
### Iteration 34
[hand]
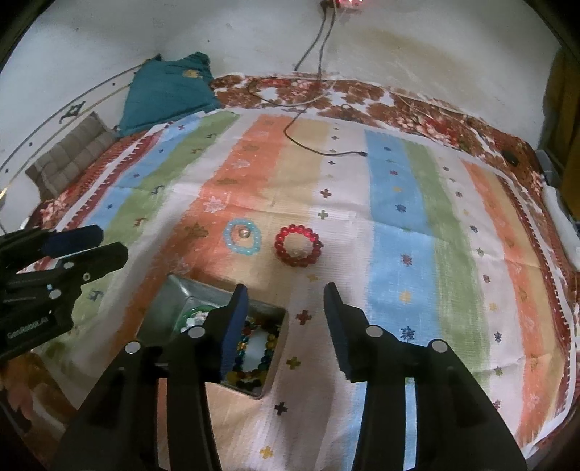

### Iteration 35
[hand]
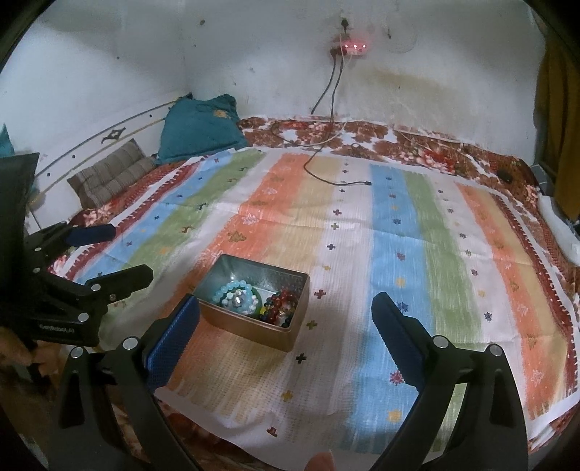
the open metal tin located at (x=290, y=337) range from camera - 24.7 cm.
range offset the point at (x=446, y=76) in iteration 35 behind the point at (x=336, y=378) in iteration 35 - 39.8 cm.
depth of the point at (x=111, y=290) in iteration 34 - 25.4 cm.
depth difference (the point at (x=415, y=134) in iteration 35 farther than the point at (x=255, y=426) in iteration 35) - 64.9 cm.
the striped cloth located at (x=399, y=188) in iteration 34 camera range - 40.5 cm.
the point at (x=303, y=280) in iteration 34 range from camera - 28.9 cm.
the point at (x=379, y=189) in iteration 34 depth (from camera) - 40.0 cm.
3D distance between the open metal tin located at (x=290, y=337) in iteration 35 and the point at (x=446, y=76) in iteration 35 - 118.3 cm.
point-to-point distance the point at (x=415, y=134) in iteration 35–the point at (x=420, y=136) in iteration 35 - 3.1 cm.
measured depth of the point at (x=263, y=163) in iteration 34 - 44.6 cm.
